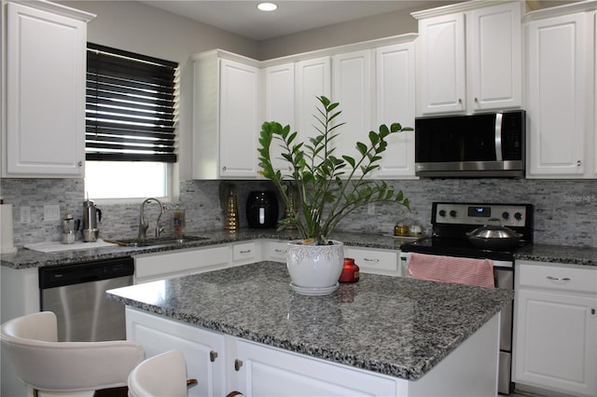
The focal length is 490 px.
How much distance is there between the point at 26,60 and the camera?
286cm

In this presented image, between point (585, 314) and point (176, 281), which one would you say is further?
point (585, 314)

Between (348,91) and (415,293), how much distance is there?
245 centimetres

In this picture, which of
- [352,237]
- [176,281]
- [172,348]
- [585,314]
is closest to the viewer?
[172,348]

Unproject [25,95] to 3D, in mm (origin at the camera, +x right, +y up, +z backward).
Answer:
(-1580, 597, -2852)

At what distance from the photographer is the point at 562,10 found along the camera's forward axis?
309 cm

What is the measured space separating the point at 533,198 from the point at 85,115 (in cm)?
314

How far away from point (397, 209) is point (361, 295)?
2393mm

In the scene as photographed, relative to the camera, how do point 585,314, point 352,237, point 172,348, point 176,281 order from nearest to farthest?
point 172,348, point 176,281, point 585,314, point 352,237

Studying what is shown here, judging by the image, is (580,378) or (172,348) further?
(580,378)

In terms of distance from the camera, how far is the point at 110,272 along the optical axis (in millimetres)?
2943

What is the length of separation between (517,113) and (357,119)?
1214 mm

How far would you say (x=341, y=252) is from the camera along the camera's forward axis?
1821 mm

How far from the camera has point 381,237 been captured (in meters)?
3.99

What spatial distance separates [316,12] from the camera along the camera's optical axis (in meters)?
4.16

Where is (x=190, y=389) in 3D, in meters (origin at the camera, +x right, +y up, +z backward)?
(-0.36, -0.64, -1.66)

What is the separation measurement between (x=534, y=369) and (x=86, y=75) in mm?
3521

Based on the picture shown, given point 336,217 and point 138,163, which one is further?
point 138,163

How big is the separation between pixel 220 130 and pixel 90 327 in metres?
1.92

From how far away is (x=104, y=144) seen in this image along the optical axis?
3.65 metres

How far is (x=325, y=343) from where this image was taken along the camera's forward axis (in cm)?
128

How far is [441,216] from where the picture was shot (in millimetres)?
3789

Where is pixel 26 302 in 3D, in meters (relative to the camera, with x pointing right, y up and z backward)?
(-1.43, -0.55, -2.59)
